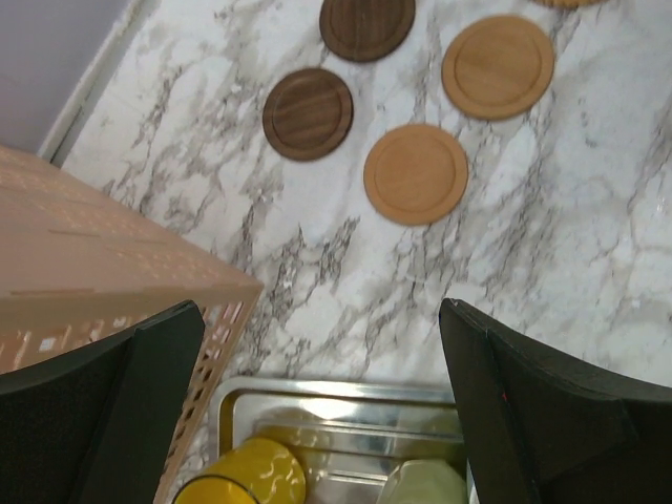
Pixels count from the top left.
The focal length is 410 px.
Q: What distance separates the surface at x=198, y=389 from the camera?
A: Its depth is about 374 millimetres.
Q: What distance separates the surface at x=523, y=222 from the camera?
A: Its depth is about 342 millimetres.
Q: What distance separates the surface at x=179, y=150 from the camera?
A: Its depth is about 428 millimetres.
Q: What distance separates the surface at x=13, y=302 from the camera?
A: Its depth is about 166 millimetres.
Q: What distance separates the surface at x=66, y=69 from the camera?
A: Its depth is about 455 millimetres.
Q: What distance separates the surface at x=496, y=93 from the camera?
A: Its depth is about 345 millimetres.
